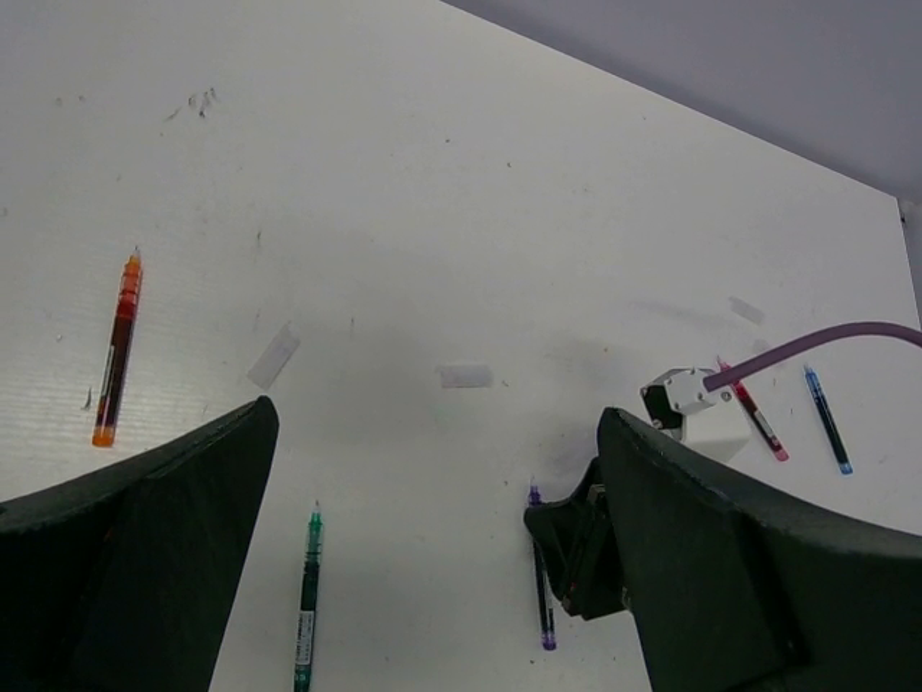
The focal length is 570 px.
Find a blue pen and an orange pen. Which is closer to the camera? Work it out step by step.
Blue pen: at (829, 420), depth ~ 59.0 cm
Orange pen: at (117, 351), depth ~ 33.4 cm
Compare the depths: 33.4 < 59.0
Closer to the camera: orange pen
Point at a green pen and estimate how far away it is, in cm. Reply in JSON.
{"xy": [307, 599], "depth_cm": 34.5}
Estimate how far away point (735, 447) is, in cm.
30.7
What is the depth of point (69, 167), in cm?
34.8
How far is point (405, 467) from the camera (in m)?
0.395
